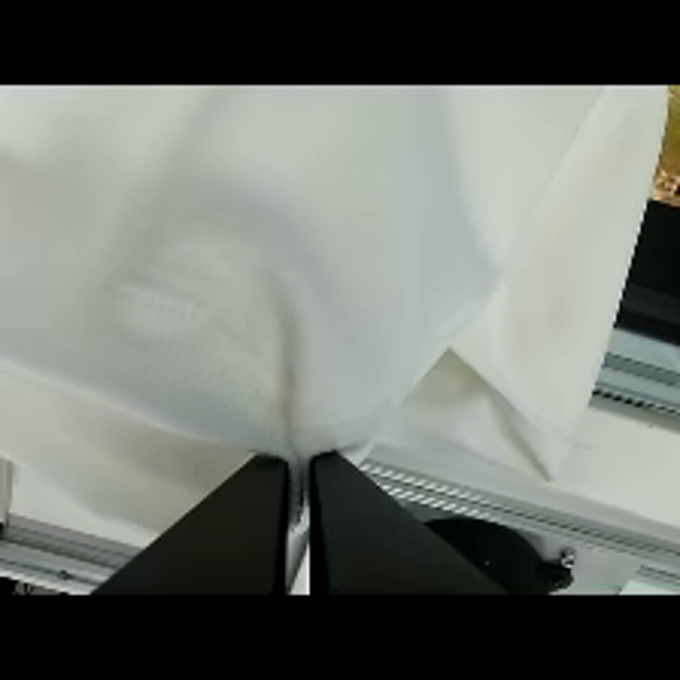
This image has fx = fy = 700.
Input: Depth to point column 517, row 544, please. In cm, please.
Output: 41.3 cm
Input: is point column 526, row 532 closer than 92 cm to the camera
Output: Yes
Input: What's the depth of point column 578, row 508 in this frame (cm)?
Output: 40.2 cm
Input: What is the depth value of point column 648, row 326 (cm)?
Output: 33.8 cm
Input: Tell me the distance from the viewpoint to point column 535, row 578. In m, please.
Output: 0.421 m
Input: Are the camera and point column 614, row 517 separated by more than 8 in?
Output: Yes
